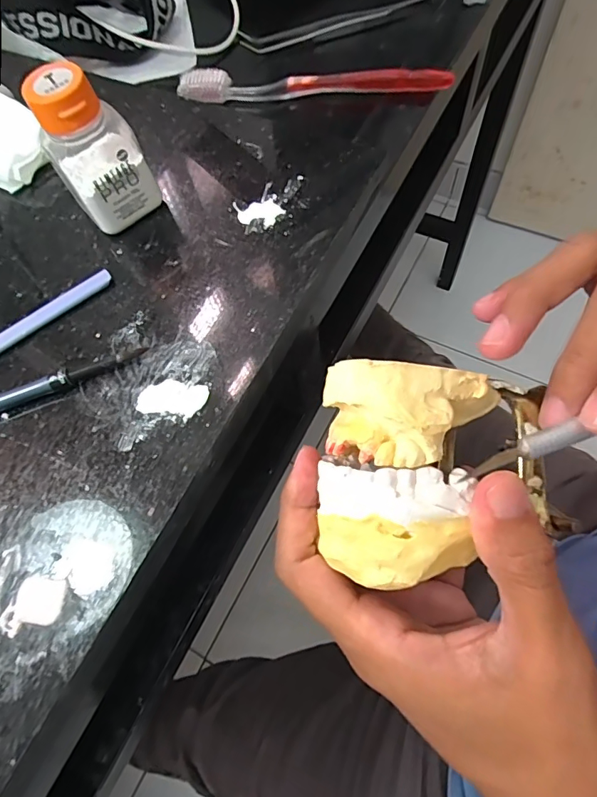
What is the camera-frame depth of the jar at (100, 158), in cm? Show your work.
Edges: (38, 68), (139, 221)
Physical span across the view ≈ 9.2 cm
Span in the image = √((139 - 38)² + (221 - 68)²) = 183 px
Focal length ≈ 460 px
Distance = focal length × physical span / span in the image = 460 × 9.2 / 183 = 23.1 cm
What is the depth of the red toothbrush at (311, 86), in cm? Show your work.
Edges: (177, 86), (451, 86)
Physical span across the view ≈ 18.7 cm
Span in the image = 451 - 177 = 274 px
Distance = focal length × physical span / span in the image = 460 × 18.7 / 274 = 31.4 cm
